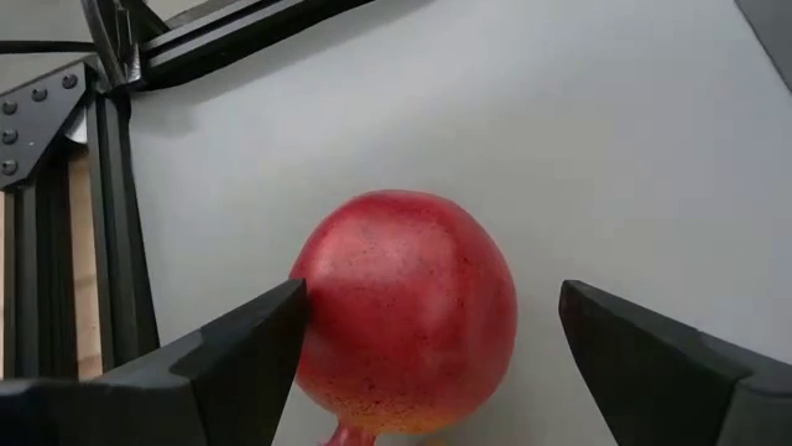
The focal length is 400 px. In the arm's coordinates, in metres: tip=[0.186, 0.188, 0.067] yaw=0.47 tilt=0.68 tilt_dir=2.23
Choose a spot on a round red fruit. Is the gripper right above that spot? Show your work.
Round red fruit: at (406, 309)
Going straight down, the gripper lands at: (436, 296)
Error right in the image ≈ -0.008 m
Error up in the image ≈ -0.004 m
Image right, in the arm's axes = (cos(yaw), sin(yaw)) = (cos(0.47), sin(0.47)) = (0.892, 0.453)
Image up, in the arm's axes = (-sin(yaw), cos(yaw)) = (-0.453, 0.892)
Move = error right × image right + error up × image up = -0.008 × (0.892, 0.453) + (-0.004) × (-0.453, 0.892) = (-0.005, -0.007) m
Target = tip + move = (0.186, 0.188) + (-0.005, -0.007) = (0.181, 0.181) m
Distance to move = √((-0.005)² + (-0.007)²) = 0.009 m
Lined up (within 0.02 m)? 0.009 < 0.02, so yes
